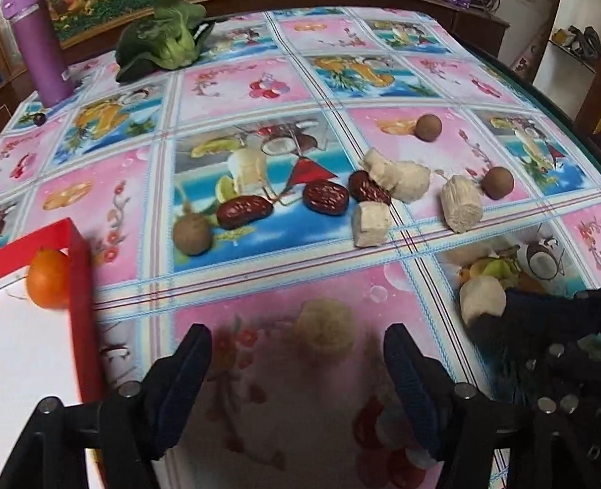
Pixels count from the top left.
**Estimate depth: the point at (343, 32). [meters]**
around 0.391 m

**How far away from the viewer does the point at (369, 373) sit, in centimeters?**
around 12.6 cm

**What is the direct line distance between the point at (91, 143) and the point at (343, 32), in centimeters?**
around 38.9 cm

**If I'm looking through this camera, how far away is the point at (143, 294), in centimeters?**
around 14.8 cm

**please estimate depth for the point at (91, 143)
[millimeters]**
around 233 mm

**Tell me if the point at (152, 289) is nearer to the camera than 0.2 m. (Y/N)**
Y

